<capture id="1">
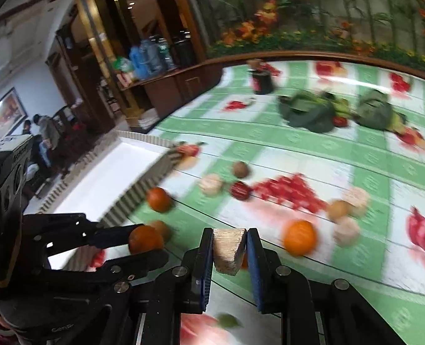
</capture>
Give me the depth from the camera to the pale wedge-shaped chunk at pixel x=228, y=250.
9.8 centimeters
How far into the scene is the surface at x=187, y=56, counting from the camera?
126.9 centimeters
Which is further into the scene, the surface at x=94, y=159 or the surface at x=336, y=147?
the surface at x=94, y=159
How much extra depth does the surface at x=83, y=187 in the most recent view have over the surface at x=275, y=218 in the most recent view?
16.0 centimeters
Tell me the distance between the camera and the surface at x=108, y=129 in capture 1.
338.0 centimeters
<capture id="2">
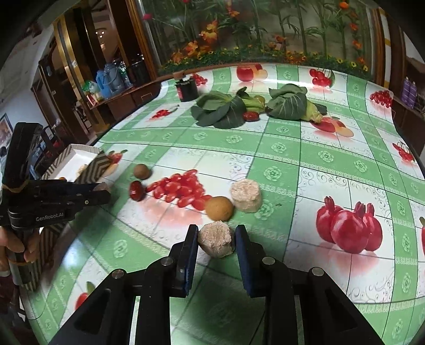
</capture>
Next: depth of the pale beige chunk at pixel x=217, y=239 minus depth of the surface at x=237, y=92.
-16.9 centimeters
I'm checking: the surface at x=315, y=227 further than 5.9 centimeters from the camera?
yes
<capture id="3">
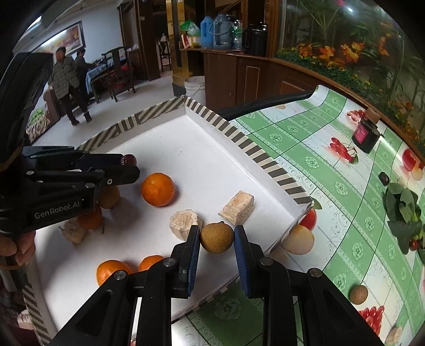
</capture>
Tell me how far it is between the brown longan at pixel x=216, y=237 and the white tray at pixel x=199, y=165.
10.1 centimeters
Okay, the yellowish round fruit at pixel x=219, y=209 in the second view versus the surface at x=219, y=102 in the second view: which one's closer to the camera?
the yellowish round fruit at pixel x=219, y=209 in the second view
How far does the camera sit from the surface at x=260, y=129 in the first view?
32.3 centimeters
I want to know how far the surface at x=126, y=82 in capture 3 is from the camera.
221.6 centimeters
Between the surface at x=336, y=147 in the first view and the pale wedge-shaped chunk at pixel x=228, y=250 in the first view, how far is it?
23.3 centimeters
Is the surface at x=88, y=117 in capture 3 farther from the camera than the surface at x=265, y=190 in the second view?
yes
